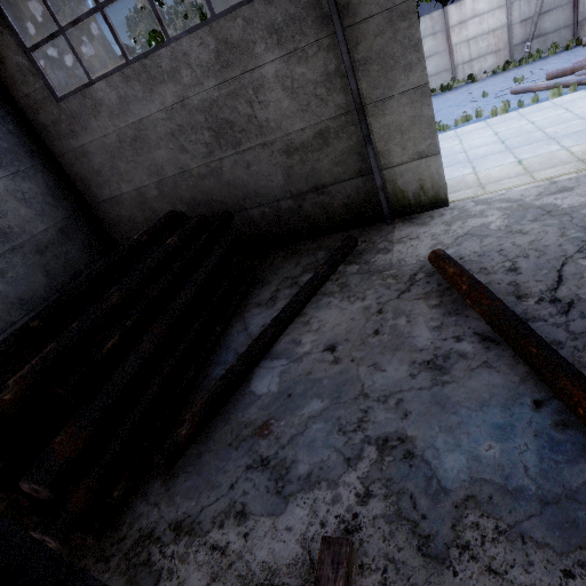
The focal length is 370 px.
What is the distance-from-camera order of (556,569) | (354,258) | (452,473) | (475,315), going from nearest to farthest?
(556,569) → (452,473) → (475,315) → (354,258)

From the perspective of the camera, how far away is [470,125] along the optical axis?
12.8 m

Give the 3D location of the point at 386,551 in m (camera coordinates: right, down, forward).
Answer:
(0.80, 2.19, 3.05)

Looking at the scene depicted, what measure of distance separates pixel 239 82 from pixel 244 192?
234 centimetres

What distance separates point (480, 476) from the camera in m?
3.22

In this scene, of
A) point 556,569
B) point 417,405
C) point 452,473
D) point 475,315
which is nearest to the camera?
point 556,569

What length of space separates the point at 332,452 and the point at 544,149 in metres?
9.24

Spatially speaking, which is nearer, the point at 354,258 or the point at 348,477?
the point at 348,477

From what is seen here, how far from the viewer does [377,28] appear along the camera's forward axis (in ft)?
21.3

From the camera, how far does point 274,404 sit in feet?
16.4

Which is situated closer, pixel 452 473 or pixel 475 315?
pixel 452 473

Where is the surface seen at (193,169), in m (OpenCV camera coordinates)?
(-2.35, -2.96, 9.01)

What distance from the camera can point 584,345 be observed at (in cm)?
388

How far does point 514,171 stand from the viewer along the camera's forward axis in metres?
8.40

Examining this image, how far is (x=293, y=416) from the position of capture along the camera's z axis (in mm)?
4688

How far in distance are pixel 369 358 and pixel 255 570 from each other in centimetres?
271

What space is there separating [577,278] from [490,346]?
168 centimetres

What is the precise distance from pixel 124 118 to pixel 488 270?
8.44 metres

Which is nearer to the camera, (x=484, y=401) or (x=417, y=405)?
(x=484, y=401)

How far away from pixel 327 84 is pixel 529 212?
456 centimetres

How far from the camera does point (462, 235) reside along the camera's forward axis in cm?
673

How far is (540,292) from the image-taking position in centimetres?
477

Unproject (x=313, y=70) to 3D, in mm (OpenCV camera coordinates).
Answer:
(416, -4324, 7139)
